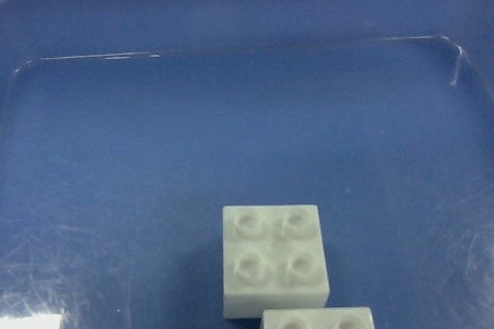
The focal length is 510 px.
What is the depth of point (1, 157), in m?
0.204
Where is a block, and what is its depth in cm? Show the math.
Position in the image: (274, 270)
Opposite edges: (223, 261), (325, 261)
Size in the image = 325 - 223 = 102 px
Physical size ≈ 3.2 cm
Depth = focal length * physical size / size in the image = 510 * 3.2 / 102 = 16.0 cm
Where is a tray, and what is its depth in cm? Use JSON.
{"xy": [85, 117], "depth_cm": 21.8}
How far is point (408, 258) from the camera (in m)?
0.181
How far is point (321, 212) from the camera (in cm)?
19.2
